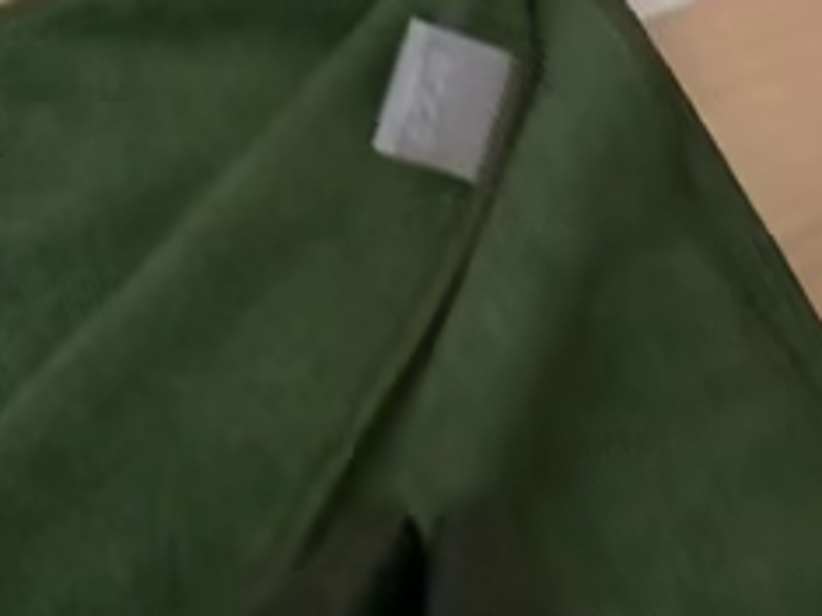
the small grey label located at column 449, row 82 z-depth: 327 mm.
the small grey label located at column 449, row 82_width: 28 mm.
